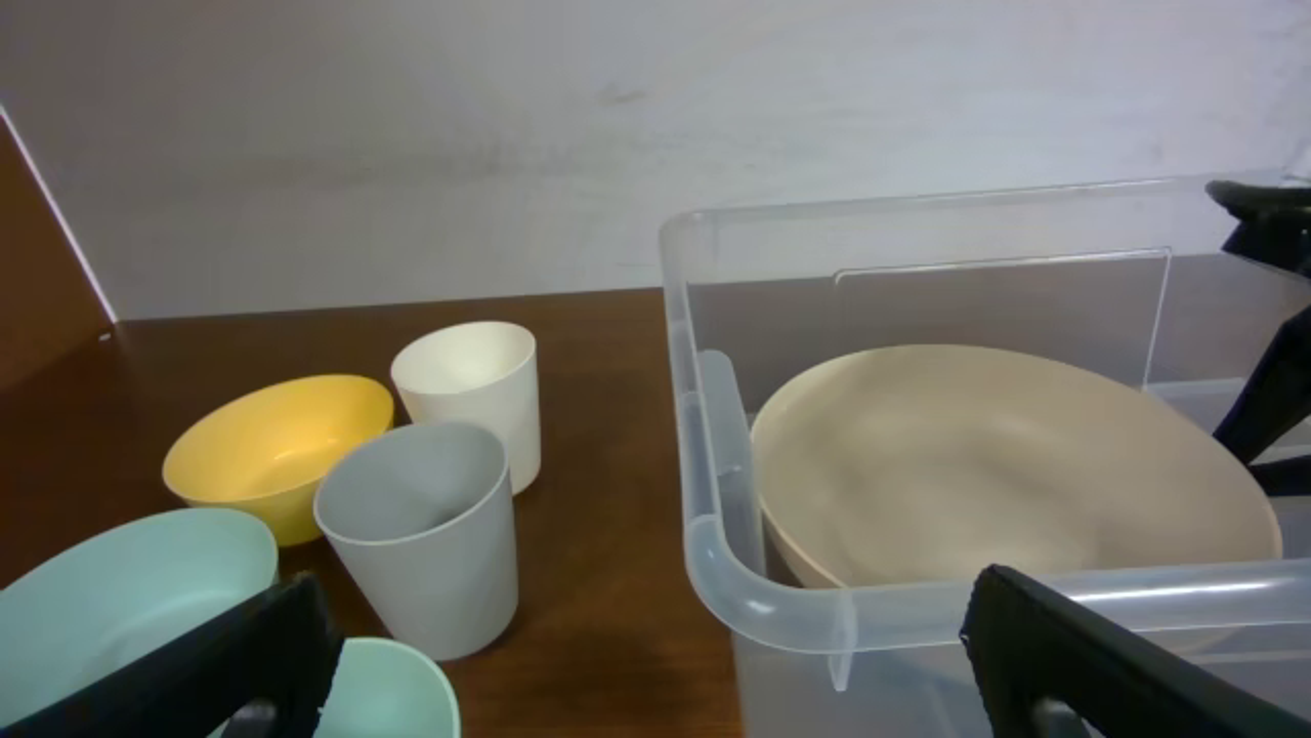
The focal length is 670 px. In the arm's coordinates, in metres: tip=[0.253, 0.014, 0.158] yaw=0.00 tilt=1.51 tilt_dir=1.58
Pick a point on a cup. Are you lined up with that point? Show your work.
Cup: pixel (412, 501)
Going straight down, the gripper lands: below the picture
Gap right in the picture ≈ -0.119 m
Gap up in the picture ≈ 0.164 m
Picture right, in the arm's axes = (cos(yaw), sin(yaw)) = (cos(0.00), sin(0.00)) = (1.000, 0.000)
Picture up, in the arm's axes = (-sin(yaw), cos(yaw)) = (0.000, 1.000)
Move = gap right × picture right + gap up × picture up = -0.119 × (1.000, 0.000) + 0.164 × (0.000, 1.000) = (-0.119, 0.164) m
Goal = tip + move = (0.253, 0.014) + (-0.119, 0.164) = (0.134, 0.178) m
Length of the move = √((-0.119)² + 0.164²) = 0.203 m
Lined up (within 0.02 m)? 0.203 ≥ 0.02, so no
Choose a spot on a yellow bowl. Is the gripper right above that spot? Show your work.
Yellow bowl: pixel (248, 462)
Going straight down, the gripper lands: below the picture
Gap right in the picture ≈ -0.258 m
Gap up in the picture ≈ 0.250 m
Picture right, in the arm's axes = (cos(yaw), sin(yaw)) = (cos(0.00), sin(0.00)) = (1.000, 0.000)
Picture up, in the arm's axes = (-sin(yaw), cos(yaw)) = (0.000, 1.000)
Move = gap right × picture right + gap up × picture up = -0.258 × (1.000, 0.000) + 0.250 × (0.000, 1.000) = (-0.258, 0.250) m
Goal = tip + move = (0.253, 0.014) + (-0.258, 0.250) = (-0.005, 0.264) m
Length of the move = √((-0.258)² + 0.250²) = 0.359 m
Lined up (within 0.02 m)? 0.359 ≥ 0.02, so no
